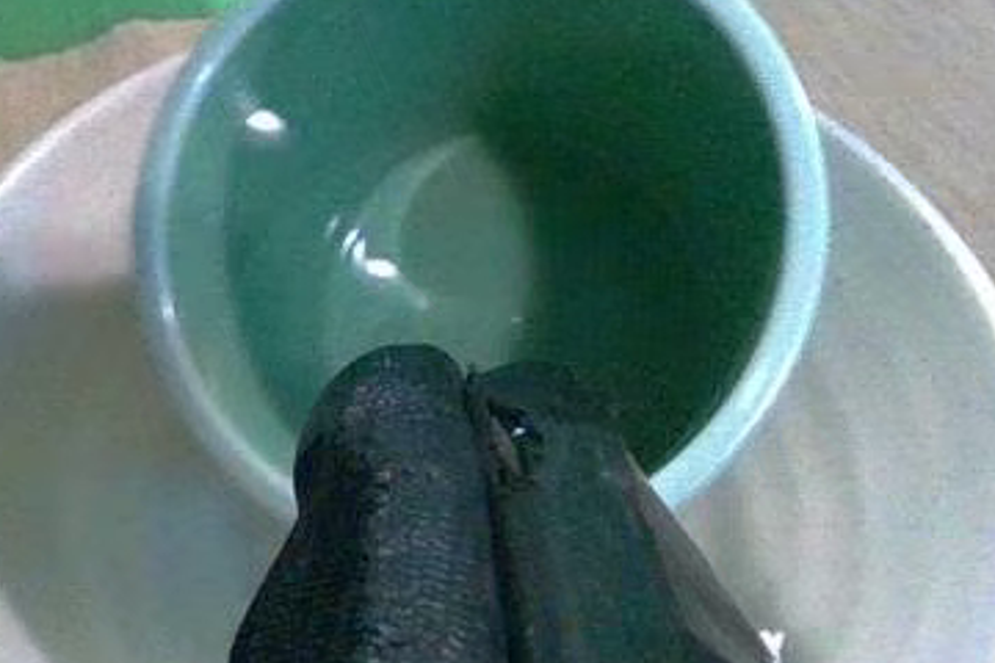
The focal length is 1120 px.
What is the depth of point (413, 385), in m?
0.082
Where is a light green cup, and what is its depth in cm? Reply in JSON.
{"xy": [496, 131], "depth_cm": 16.8}
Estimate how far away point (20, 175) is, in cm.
19.0
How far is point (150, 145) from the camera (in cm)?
15.1
